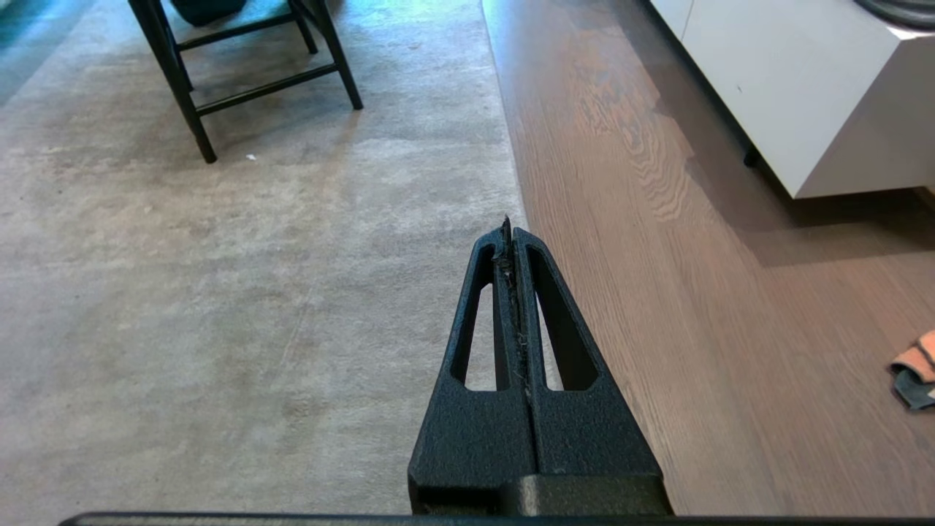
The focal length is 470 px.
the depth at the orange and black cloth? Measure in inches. 29.4 inches.
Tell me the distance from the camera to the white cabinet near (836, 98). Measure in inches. 29.0 inches.
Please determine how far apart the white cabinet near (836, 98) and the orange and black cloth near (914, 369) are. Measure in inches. 17.7 inches.
